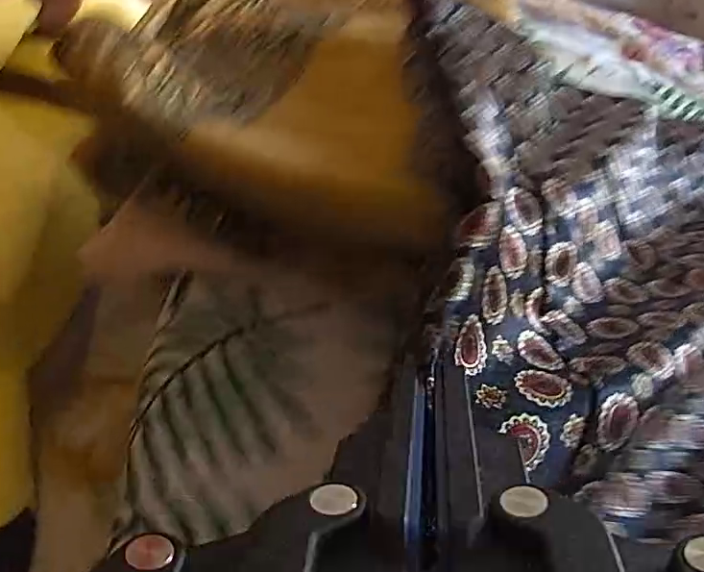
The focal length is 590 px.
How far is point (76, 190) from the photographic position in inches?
15.19

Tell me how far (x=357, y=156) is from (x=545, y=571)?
5.94 inches

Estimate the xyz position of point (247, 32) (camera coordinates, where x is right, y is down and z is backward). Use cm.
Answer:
(-5.3, -11.9, -26.3)

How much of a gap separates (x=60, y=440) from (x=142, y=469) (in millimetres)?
284

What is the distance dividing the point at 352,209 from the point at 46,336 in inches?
12.75

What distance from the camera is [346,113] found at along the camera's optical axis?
215 millimetres

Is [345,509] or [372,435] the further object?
[372,435]

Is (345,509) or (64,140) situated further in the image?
(64,140)

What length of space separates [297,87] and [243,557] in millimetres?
197

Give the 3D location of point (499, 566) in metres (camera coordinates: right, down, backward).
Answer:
(0.018, 0.037, -0.071)

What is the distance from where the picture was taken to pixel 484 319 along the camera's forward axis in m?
0.176

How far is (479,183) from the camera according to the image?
0.185 metres

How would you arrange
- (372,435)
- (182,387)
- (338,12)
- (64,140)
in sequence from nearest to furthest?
(372,435) < (182,387) < (338,12) < (64,140)

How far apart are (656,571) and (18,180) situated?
0.376m

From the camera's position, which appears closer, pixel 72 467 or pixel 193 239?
pixel 193 239

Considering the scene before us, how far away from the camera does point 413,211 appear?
18.4cm

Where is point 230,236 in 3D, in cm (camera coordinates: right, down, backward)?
(-4.2, -1.6, -20.3)

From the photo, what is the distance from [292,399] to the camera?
0.188 m

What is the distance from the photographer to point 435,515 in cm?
8.2

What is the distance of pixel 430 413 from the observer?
0.107m

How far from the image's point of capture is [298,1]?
0.299m

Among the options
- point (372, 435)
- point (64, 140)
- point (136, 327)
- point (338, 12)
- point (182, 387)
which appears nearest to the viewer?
point (372, 435)

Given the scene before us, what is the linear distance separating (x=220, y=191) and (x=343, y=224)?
40 mm
